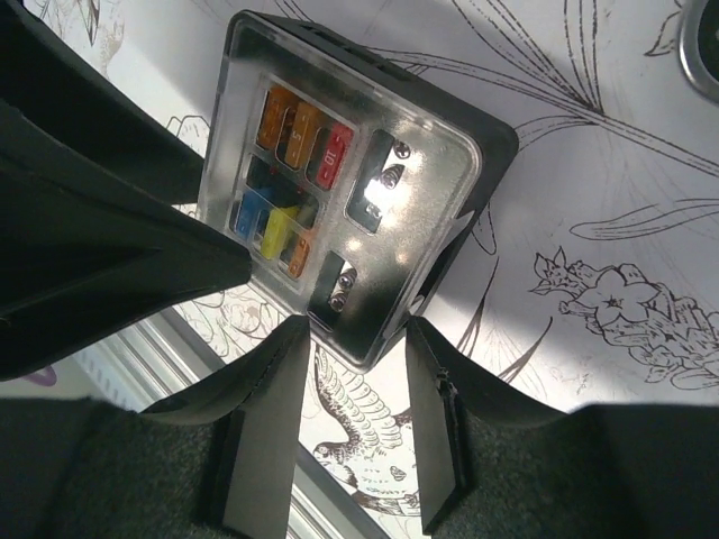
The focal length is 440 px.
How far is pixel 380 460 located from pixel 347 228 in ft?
0.439

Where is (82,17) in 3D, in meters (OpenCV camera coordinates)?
(-0.142, -0.129, 0.221)

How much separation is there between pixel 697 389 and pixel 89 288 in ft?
0.581

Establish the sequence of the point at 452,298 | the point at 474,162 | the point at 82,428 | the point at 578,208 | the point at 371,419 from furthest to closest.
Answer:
the point at 371,419 > the point at 452,298 > the point at 578,208 > the point at 474,162 > the point at 82,428

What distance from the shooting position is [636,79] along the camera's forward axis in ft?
0.360

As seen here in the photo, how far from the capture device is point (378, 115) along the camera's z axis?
0.114m

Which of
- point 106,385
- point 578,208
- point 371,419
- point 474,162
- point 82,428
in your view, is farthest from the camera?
point 106,385

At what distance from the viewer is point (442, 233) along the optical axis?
0.116 meters

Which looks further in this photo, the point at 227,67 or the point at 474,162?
the point at 227,67

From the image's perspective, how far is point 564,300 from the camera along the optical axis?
0.139 meters

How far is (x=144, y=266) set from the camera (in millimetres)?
128

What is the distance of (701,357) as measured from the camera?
0.123 meters

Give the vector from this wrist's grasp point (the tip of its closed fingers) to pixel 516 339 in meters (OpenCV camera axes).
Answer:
(0.059, 0.005, 0.003)

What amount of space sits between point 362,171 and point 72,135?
9.7 cm

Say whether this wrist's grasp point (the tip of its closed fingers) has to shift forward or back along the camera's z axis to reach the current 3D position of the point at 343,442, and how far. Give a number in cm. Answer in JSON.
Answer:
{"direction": "forward", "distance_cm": 7.5}

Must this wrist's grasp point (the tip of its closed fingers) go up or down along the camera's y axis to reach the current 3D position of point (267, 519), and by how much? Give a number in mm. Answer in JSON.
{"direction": "down", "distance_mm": 27}

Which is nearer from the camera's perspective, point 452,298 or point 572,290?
point 572,290

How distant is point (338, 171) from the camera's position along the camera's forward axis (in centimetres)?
12.6

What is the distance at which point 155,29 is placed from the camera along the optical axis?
196 mm

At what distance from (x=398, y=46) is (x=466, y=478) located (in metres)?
0.126

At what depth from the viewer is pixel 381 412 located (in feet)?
0.661

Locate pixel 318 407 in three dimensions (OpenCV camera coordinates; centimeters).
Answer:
(-2.3, 6.9, 22.5)

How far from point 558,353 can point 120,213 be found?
0.452 feet

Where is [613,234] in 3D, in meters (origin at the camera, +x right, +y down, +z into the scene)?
(0.071, -0.011, 0.125)

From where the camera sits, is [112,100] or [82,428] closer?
[82,428]

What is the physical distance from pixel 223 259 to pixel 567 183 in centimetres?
10.7

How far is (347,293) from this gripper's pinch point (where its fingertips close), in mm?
16
